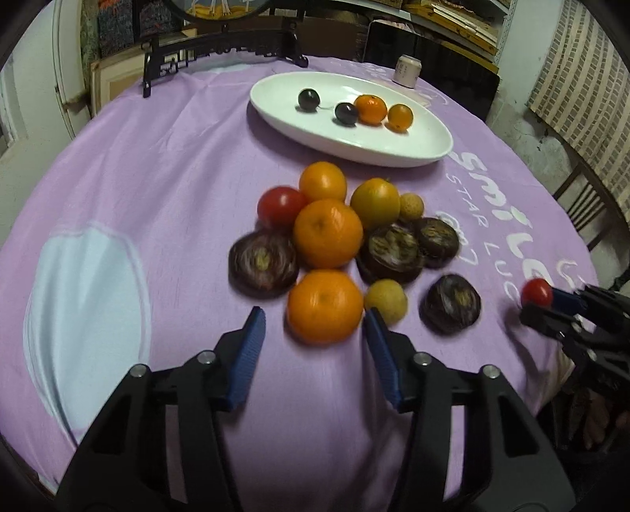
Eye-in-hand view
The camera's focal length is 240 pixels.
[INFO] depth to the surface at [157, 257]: 13 cm
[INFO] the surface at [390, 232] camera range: 15 cm
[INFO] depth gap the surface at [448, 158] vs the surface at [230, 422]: 19 cm
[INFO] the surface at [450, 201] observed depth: 22 cm
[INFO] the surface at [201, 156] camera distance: 19 cm
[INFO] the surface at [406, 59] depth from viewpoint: 45 cm
